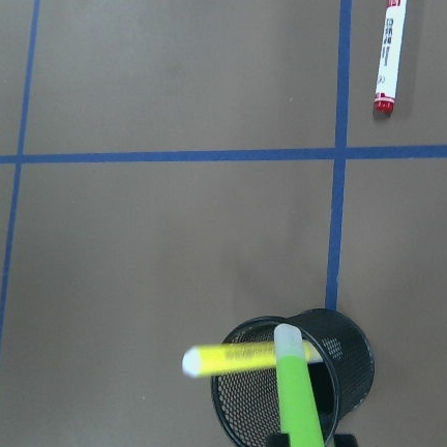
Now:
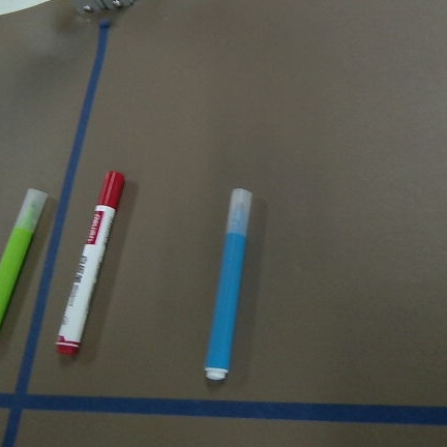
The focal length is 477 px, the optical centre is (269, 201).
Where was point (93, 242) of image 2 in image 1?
[397, 4]
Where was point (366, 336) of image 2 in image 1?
out of view
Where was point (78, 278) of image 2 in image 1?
[387, 40]
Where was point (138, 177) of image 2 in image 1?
out of view
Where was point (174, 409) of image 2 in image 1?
out of view
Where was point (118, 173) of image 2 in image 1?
out of view
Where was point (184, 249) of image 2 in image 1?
out of view
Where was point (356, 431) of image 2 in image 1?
out of view
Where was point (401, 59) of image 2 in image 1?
out of view
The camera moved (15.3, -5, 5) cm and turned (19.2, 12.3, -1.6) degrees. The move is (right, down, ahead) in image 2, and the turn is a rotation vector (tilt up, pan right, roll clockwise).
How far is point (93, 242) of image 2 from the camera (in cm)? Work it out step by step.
Same point in image 1: (397, 4)
Lens distortion: small
With the camera's turn undone = (397, 4) rotated by (-19.2, -12.3, 1.6) degrees = (288, 180)
Parallax in x = 288 - 93 = 195 px
Pixels from centre = 288 - 269 = 19 px
Depth = (focal length × move right - pixels from centre × move ahead) / parallax = (477 × 15.3 - 19 × 5) / 195 = (7298.1 - 95) / 195 = 7203.1 / 195 = 36.9 cm
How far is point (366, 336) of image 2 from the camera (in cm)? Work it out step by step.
Same point in image 1: out of view, so can't triangulate
Depth by eye ≈ 30.3 cm
